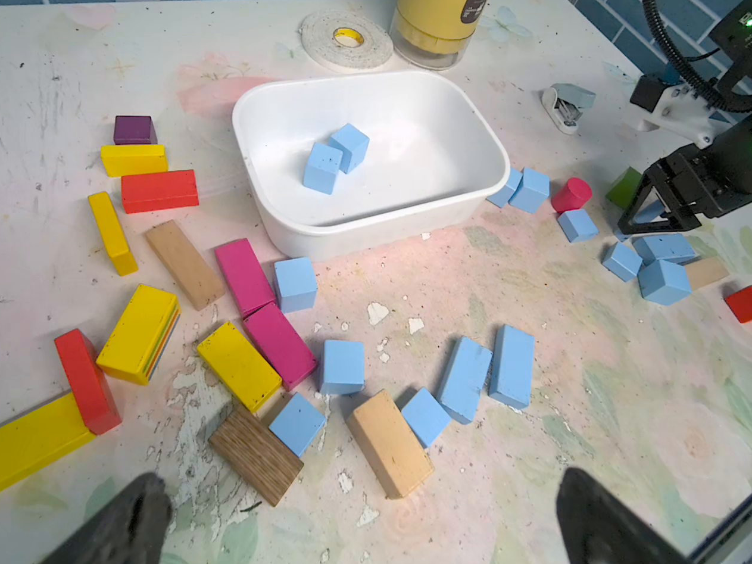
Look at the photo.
Query: If a waterline drawn on the image rose steadily from its bottom edge, which of the pink round block at (573, 196) or the magenta block at (271, 330) would it reach last?
Result: the pink round block
Query: Sorting objects by depth in ascending order, with depth measured from the camera, which comes first, the pink round block at (573, 196) or the red block at (77, 352)?
Result: the red block
Query: If a function returns true when its first argument is farther from the camera, does `check(the red block at (77, 352), the pink round block at (573, 196))` return true?
Result: no
Query: Which half of the picture would contain the red block at (77, 352), right or left, after a flip that keeps the left and right edges where they are?
Result: left
Query: Looking through the camera, which side of the red block at (77, 352) does the magenta block at (271, 330) not sit on, left or right?
Result: left
